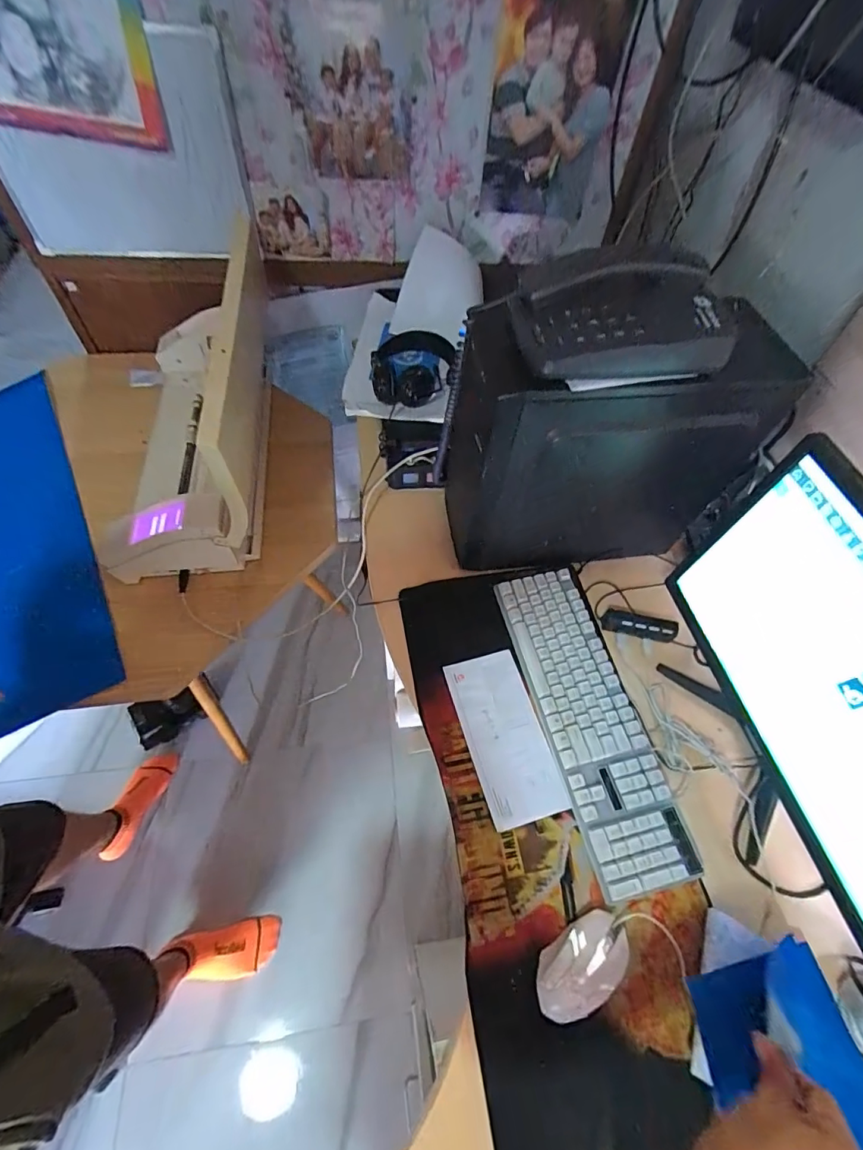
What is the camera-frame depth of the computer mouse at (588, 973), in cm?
50.1
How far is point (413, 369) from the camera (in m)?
0.764
